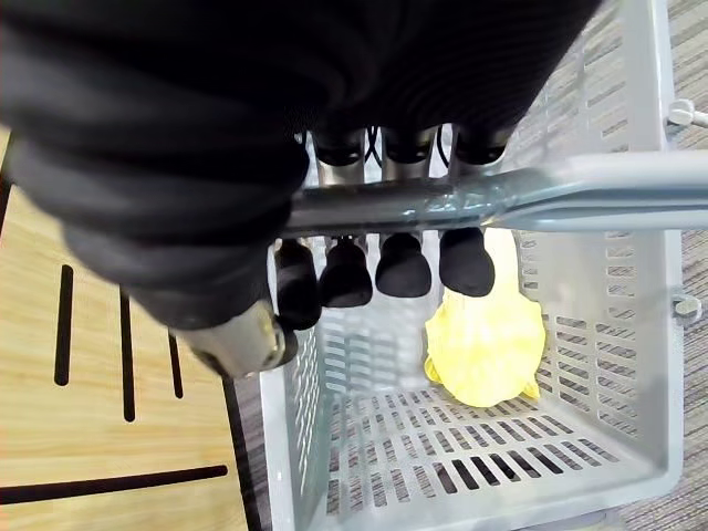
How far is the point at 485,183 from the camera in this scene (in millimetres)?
91

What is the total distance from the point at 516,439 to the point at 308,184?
0.263 m

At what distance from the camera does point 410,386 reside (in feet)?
1.224

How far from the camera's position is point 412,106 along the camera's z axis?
6.8cm

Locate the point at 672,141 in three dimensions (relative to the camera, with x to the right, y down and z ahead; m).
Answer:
(0.198, -0.084, 0.200)

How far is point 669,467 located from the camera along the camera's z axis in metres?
0.221

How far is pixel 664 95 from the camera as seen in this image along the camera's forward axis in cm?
19.5

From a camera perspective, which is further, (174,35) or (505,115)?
(505,115)

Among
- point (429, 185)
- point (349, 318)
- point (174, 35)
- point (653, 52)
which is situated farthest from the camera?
point (349, 318)

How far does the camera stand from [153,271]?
5.4cm

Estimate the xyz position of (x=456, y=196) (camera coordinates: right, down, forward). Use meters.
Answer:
(0.031, -0.023, 0.093)

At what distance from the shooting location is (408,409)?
1.082 ft

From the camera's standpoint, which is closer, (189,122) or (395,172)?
(189,122)

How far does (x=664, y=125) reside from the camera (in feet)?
0.643

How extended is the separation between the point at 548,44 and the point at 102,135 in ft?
0.220

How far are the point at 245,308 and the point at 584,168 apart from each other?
90 mm

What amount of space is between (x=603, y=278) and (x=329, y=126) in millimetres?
267

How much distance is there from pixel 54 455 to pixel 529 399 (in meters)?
0.549

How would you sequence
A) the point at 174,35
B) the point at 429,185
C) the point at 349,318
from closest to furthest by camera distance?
1. the point at 174,35
2. the point at 429,185
3. the point at 349,318

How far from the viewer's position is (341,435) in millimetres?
304

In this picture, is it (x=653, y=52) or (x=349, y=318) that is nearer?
(x=653, y=52)

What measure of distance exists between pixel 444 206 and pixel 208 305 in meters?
0.067

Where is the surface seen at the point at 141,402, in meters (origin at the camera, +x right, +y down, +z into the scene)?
(-0.337, 0.203, 0.549)
